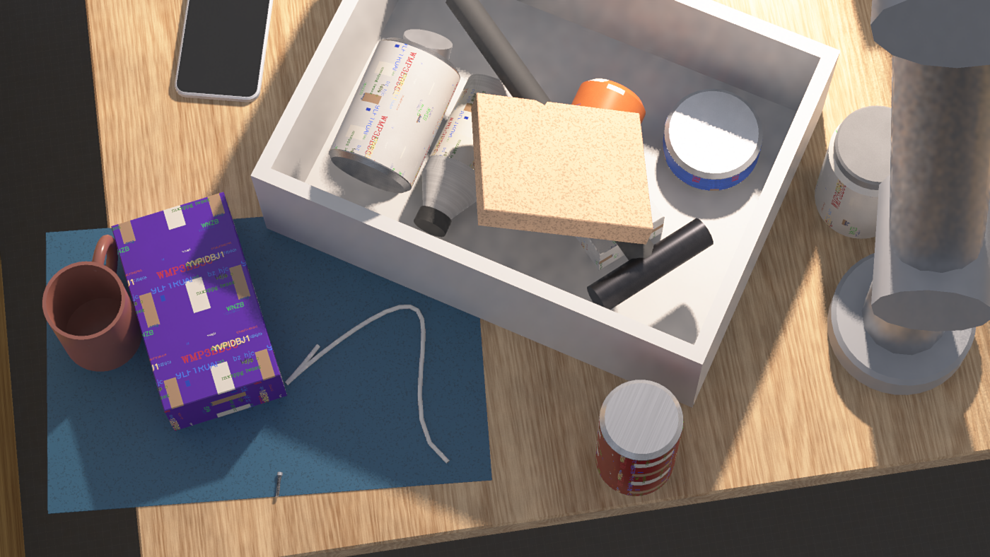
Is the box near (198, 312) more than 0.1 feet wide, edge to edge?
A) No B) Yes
B) Yes
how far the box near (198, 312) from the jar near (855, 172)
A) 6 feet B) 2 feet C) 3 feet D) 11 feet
B) 2 feet
